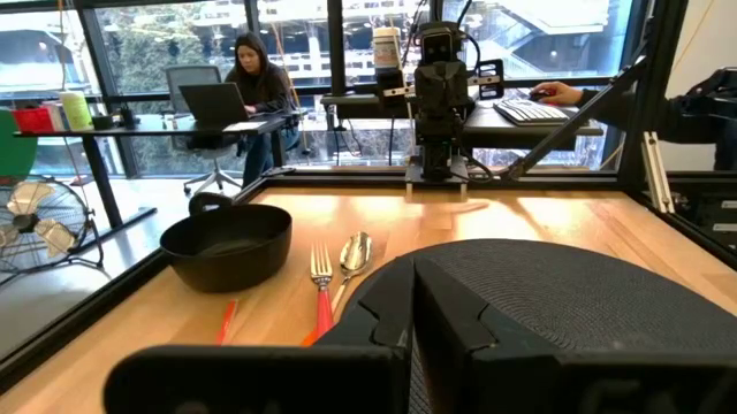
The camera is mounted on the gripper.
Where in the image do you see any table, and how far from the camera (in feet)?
<380, 215>, 2 feet

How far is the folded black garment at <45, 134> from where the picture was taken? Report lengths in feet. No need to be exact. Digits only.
No folded black garment in this image.

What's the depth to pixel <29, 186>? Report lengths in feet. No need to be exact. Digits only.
7

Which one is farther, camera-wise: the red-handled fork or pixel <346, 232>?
pixel <346, 232>

